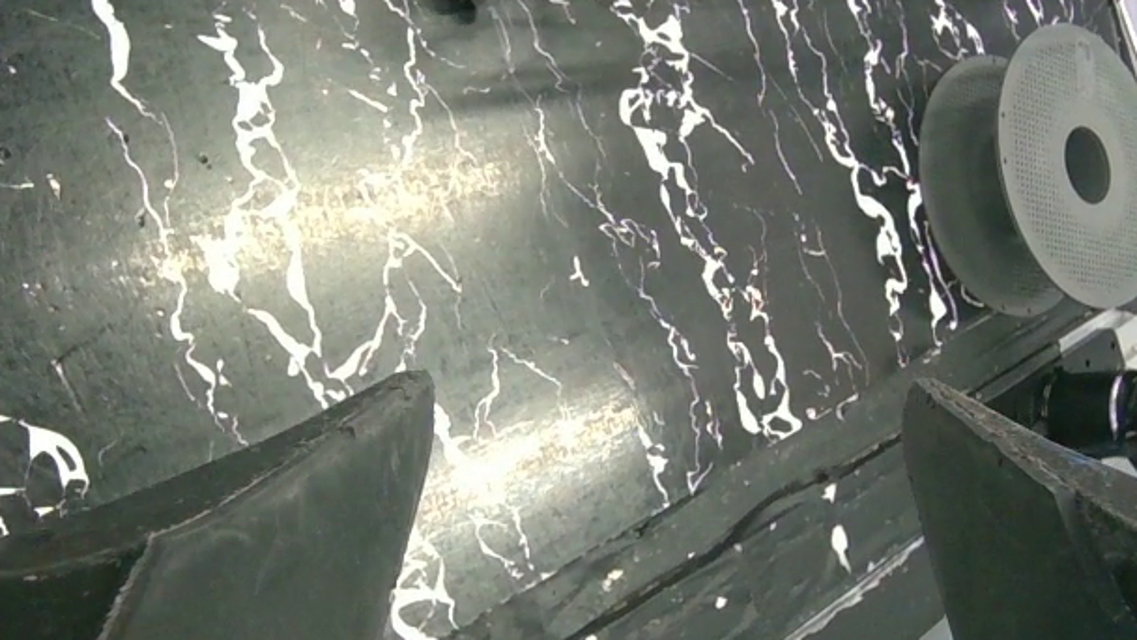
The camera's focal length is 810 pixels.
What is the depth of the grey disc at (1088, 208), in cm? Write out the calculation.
Actual span ≈ 19.4 cm
Opposite edges: (1055, 27), (1106, 307)
Span in the image = √((1106 − 1055)² + (307 − 27)²) = 285 px
Depth = focal length × actual span / span in the image = 810 × 19.4 / 285 = 55.1 cm
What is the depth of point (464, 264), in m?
0.382
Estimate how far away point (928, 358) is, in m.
0.547
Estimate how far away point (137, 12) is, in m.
0.321
